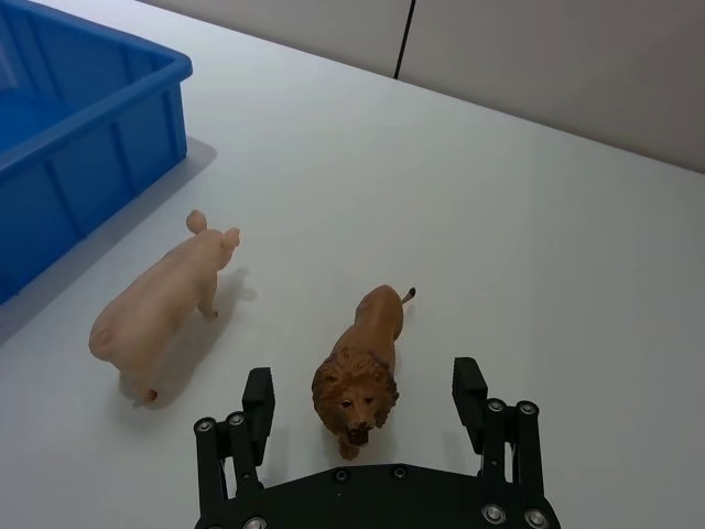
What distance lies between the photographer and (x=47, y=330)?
0.21 meters

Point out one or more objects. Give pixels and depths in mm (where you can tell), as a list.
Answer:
- pig doll (163, 311): 181 mm
- lion doll (369, 331)

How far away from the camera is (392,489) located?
0.348 feet

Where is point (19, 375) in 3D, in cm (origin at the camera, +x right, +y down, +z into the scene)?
(-15.1, 5.0, 19.6)

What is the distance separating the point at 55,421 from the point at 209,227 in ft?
0.45

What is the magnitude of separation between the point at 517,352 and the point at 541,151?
24.0cm

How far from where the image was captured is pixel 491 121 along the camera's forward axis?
1.428 feet

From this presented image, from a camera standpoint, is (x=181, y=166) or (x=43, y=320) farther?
(x=181, y=166)

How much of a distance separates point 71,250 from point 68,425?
0.11 m

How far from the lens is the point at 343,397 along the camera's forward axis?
0.16 meters

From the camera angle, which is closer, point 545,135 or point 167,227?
point 167,227

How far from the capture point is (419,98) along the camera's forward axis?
44.8cm

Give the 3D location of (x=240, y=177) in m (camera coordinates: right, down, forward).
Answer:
(-0.081, -0.064, 0.318)

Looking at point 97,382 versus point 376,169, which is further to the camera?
point 376,169

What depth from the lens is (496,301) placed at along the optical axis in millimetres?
273

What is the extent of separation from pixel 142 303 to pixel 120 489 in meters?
0.07

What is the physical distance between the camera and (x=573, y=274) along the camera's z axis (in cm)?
30.0

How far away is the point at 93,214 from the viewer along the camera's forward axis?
9.99 inches
